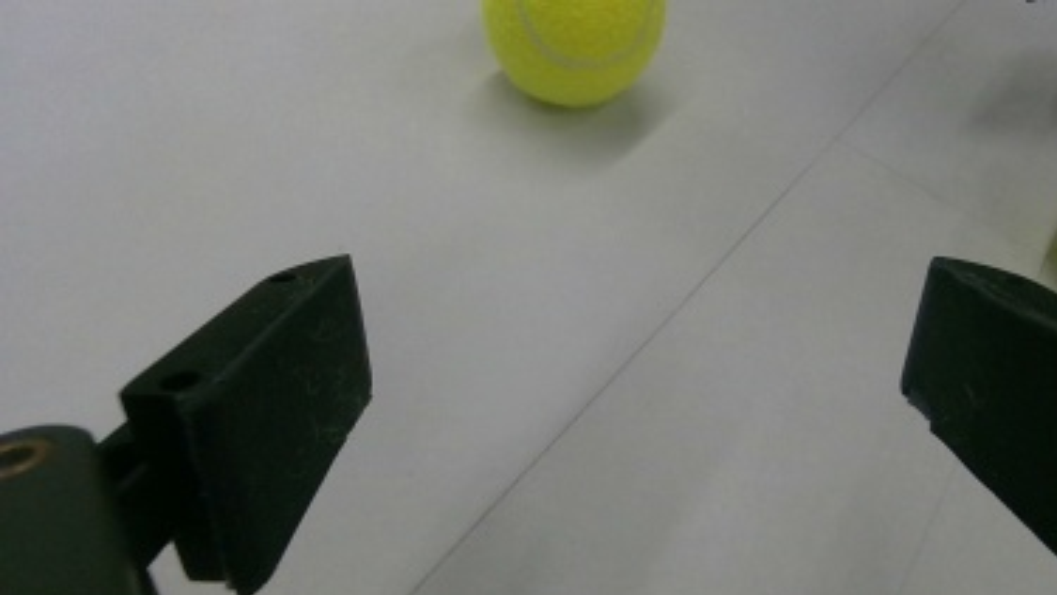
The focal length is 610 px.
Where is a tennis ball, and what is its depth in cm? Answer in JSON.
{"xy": [573, 46], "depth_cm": 20.1}
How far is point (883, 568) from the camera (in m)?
0.156
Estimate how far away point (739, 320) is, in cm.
19.4
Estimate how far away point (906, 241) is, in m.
0.227
